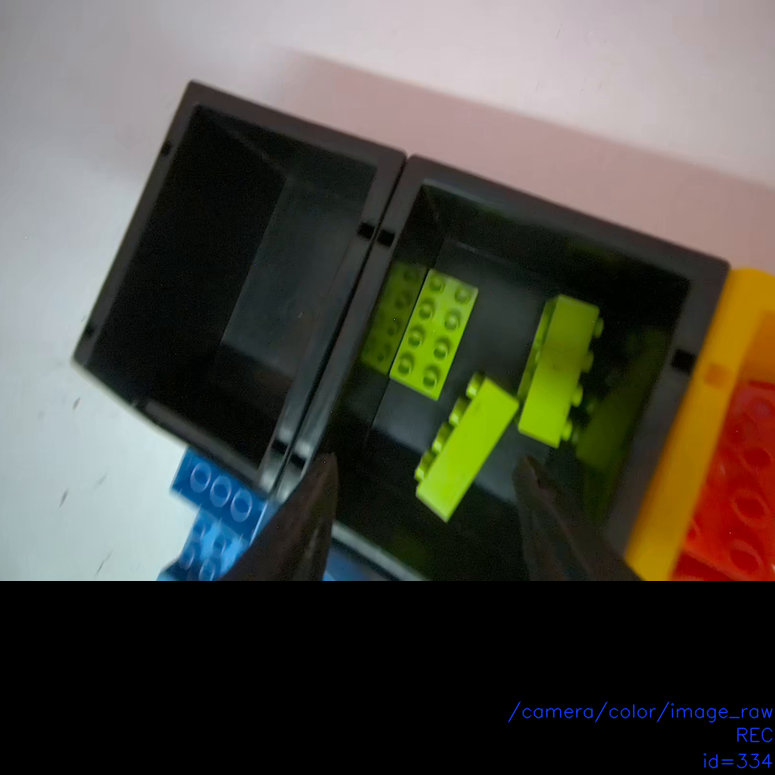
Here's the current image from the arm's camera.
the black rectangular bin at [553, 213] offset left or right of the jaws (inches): right 2.0
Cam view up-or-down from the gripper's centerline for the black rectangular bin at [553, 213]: up
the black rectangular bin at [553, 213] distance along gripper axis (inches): 2.2
